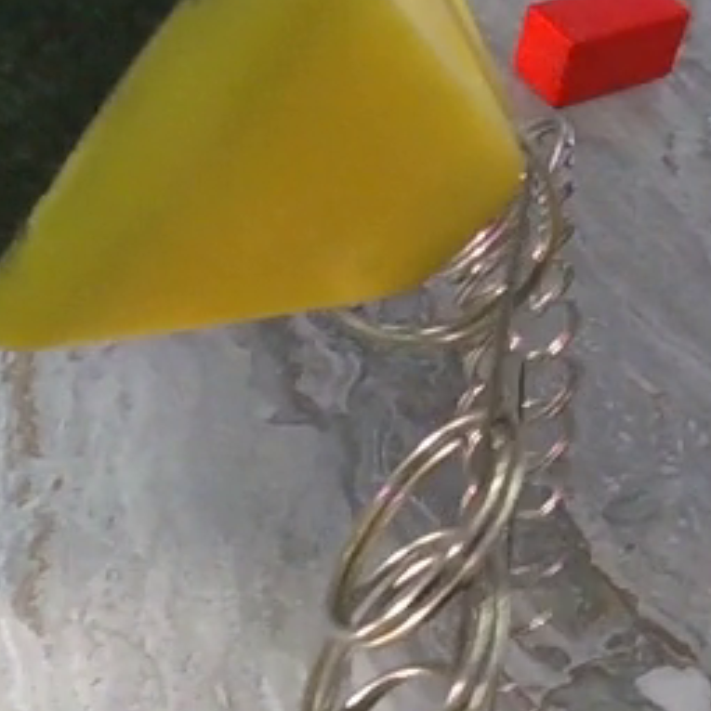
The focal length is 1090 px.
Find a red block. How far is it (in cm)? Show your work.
Location: (589, 43)
Edge pixels: (518, 64), (689, 15)
Apparent size = sqrt((689 - 518)^2 + (64 - 15)^2) = 178 px
Actual size ≈ 6.8 cm
Depth = focal length * actual size / apparent size = 1090 * 6.8 / 178 = 41.6 cm
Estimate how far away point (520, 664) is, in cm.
27.8
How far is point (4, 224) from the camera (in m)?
0.06
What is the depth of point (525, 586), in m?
0.29
